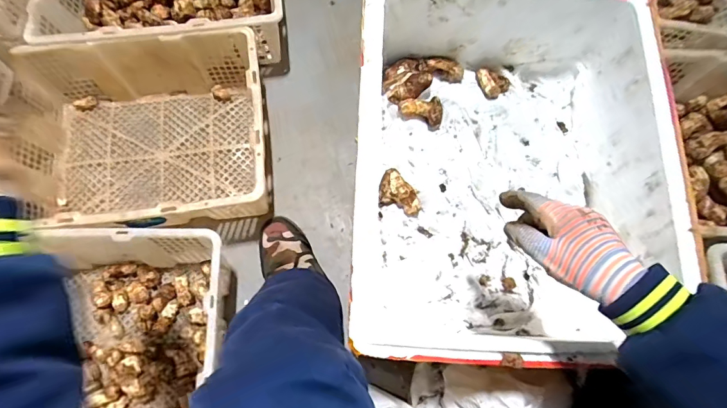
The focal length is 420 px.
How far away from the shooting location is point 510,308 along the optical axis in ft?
2.183

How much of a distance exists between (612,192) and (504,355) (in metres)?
0.338

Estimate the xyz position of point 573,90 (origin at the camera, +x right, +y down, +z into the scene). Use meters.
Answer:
(0.383, -0.208, 0.767)

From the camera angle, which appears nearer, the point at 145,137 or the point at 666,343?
the point at 666,343

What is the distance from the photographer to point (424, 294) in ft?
2.174

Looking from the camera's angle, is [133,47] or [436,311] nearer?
[436,311]

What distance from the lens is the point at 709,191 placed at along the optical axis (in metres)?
0.782

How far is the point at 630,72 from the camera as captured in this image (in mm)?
631

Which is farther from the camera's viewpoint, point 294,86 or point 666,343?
point 294,86

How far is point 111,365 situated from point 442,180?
658 mm

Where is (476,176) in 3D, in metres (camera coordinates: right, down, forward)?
(0.202, -0.049, 0.748)

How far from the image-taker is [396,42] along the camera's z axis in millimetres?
724

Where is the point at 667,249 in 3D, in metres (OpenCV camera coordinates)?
(0.388, 0.058, 0.535)

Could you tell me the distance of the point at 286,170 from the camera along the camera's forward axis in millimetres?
865

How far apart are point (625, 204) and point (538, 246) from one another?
318 millimetres

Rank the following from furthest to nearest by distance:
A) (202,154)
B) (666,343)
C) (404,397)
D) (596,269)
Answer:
(202,154)
(404,397)
(596,269)
(666,343)

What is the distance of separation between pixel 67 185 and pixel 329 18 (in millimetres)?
658

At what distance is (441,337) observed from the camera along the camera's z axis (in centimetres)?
66.4

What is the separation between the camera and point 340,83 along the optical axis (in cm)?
90.0

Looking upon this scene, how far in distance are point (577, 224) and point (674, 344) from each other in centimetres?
11.5

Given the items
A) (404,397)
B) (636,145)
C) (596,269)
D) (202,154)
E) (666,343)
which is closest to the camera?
(666,343)

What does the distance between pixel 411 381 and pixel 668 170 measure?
524 mm

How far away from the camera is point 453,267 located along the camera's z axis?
0.696m
